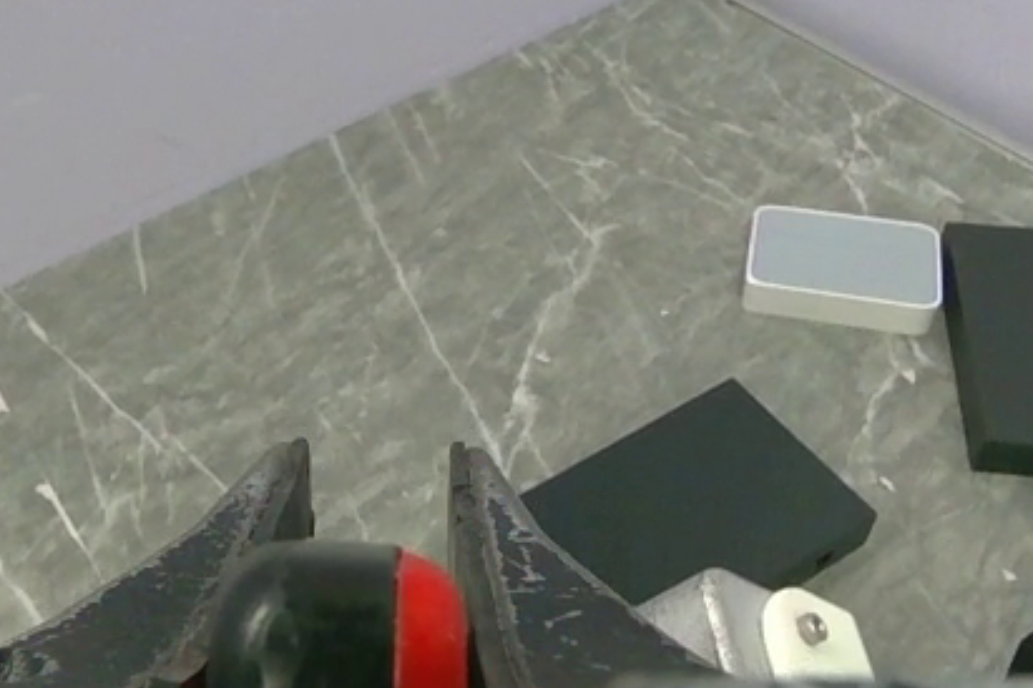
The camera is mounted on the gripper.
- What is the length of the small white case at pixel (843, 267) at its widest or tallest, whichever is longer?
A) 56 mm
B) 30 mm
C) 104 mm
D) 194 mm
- C
